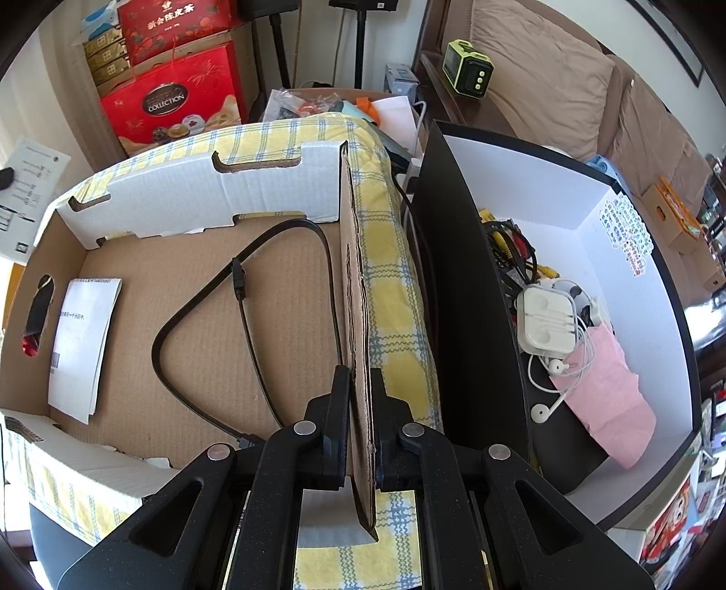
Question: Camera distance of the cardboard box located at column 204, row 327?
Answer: About 15 centimeters

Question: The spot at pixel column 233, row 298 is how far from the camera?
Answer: About 16 centimeters

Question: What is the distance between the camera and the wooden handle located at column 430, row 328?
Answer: The camera can't see the wooden handle from here.

